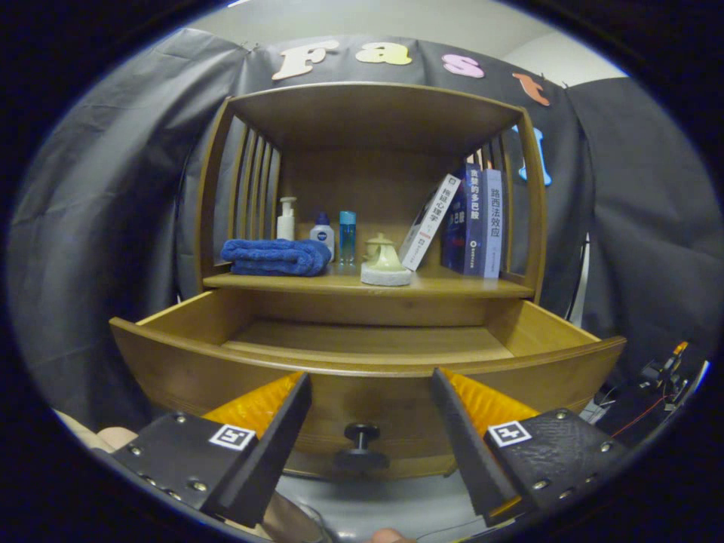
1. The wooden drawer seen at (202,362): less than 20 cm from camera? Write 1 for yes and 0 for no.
1
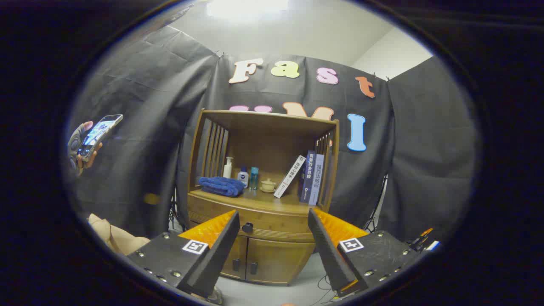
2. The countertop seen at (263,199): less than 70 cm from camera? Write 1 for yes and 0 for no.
1
